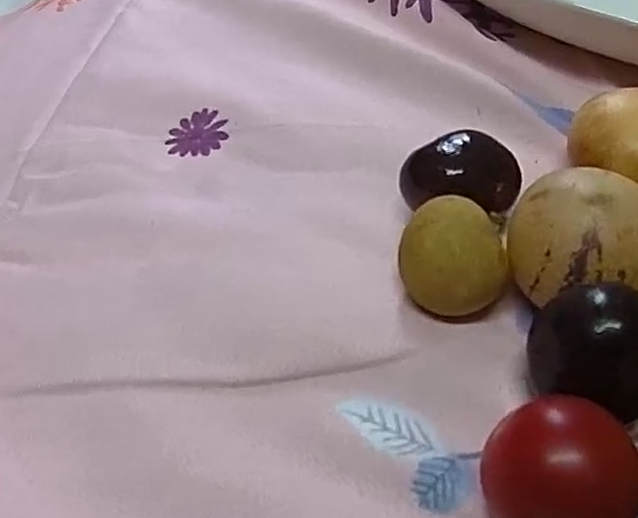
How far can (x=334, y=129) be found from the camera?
0.685ft

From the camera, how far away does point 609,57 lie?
223mm

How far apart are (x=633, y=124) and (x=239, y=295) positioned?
121mm

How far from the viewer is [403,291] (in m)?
0.15

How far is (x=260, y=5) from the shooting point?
0.964ft

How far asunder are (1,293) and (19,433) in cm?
5.8

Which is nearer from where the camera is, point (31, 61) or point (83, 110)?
point (83, 110)

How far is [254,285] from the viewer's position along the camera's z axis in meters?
0.16

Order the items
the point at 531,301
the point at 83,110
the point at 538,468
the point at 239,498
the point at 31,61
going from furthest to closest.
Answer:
the point at 31,61 → the point at 83,110 → the point at 531,301 → the point at 239,498 → the point at 538,468

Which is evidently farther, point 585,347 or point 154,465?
point 154,465

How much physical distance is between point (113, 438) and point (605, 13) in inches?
8.38

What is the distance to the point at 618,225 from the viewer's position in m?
0.12

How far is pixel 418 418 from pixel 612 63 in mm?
183

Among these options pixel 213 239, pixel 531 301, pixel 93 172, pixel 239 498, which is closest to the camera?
pixel 239 498

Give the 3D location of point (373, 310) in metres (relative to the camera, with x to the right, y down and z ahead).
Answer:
(0.014, 0.013, 0.150)

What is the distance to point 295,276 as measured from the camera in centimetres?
16.3

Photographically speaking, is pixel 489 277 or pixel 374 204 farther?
pixel 374 204

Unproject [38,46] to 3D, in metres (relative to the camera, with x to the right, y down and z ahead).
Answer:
(-0.171, -0.134, 0.316)

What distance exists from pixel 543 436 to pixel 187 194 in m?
0.14

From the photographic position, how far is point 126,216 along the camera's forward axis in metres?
0.19

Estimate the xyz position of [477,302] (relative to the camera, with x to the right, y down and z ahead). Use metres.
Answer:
(0.038, 0.010, 0.139)

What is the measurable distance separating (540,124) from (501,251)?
0.08 meters

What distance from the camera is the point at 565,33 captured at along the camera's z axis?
0.21 m
